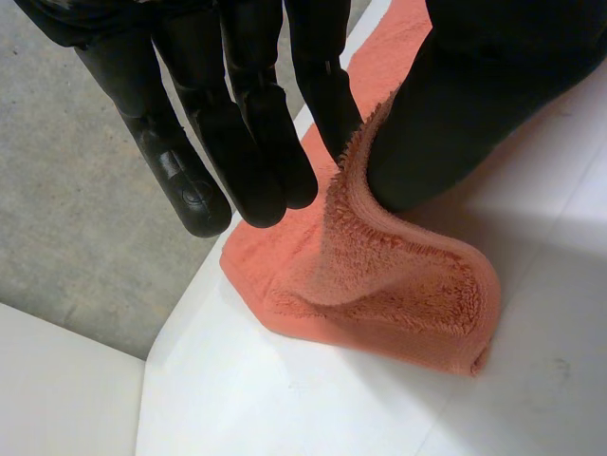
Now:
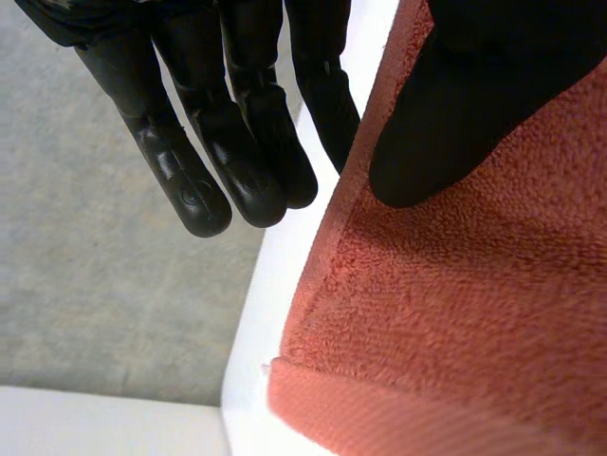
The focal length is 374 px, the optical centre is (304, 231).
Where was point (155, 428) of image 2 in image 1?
[82, 360]
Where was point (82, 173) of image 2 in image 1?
[85, 127]
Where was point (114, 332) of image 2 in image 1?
[72, 270]
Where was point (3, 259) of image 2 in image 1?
out of view
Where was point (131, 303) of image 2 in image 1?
[94, 249]
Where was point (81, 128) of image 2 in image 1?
[96, 90]
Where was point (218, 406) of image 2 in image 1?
[144, 360]
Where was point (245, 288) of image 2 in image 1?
[197, 265]
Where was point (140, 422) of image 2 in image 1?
[71, 351]
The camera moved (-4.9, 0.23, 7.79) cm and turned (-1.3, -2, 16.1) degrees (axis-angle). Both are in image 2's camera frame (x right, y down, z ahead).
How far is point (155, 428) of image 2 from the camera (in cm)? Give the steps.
In image 1: (82, 360)
Lens distortion: small
Corrected for the turn = (82, 360) rotated by (1.3, 2, -16.1) degrees = (143, 401)
Parallax in y = 401 − 428 = -27 px
Pixels from centre = 401 − 231 = 170 px
Depth = (focal length × move down − pixels from centre × move ahead) / parallax = (374 × 0.23 − 170 × 7.79) / (-27) = (86.02 − 1324.3) / (-27) = -1238.28 / (-27) = 45.9 cm
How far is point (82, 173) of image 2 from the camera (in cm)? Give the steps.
In image 1: (85, 127)
Lens distortion: small
Corrected for the turn = (85, 127) rotated by (1.3, 2, -16.1) degrees = (80, 182)
Parallax in y = 182 − 173 = 9 px, too small to triangulate
Depth by eye ≈ 47.9 cm
